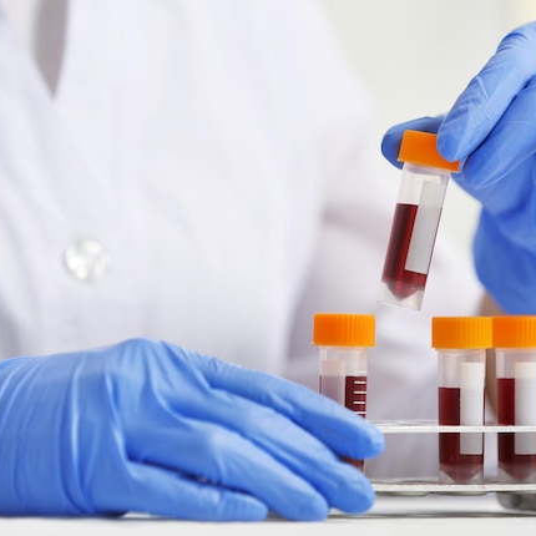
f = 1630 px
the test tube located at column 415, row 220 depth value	24.1 inches.
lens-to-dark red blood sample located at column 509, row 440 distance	23.4 inches.
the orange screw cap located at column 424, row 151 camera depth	23.6 inches.
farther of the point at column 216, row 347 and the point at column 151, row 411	The point at column 216, row 347.
